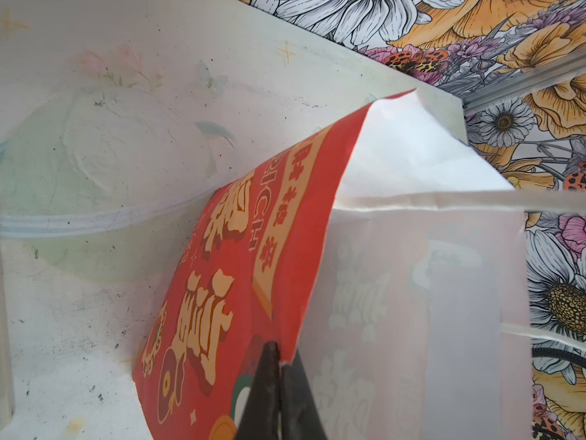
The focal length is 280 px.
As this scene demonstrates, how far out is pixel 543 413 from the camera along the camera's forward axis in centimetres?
75.2

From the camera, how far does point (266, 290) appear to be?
0.352 ft

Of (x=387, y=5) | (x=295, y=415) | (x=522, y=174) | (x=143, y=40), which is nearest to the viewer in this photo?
(x=295, y=415)

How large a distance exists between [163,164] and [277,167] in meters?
0.225

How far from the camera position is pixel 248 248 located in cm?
13.6

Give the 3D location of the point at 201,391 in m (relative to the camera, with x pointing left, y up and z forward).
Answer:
(0.042, -0.073, 0.132)

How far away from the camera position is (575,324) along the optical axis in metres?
0.689

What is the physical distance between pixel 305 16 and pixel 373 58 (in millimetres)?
204

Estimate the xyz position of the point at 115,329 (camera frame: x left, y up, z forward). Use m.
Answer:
(0.174, -0.099, 0.274)

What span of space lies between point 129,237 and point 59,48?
19.0 centimetres

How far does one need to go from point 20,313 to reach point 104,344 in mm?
72

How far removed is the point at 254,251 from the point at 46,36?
0.317 m

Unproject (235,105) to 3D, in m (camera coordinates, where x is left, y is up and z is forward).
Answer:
(0.079, 0.147, 0.369)

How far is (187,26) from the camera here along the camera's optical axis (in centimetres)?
33.8

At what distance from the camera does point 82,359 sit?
10.14 inches

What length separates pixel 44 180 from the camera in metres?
0.249

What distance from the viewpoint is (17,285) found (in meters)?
0.234

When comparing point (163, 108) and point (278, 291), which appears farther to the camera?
point (163, 108)

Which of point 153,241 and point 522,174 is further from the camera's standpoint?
point 522,174

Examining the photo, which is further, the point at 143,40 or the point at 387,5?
the point at 387,5

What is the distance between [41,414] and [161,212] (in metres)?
0.188

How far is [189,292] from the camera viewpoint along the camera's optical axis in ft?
0.653

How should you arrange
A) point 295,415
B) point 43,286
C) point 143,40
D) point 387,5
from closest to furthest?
point 295,415 < point 43,286 < point 143,40 < point 387,5
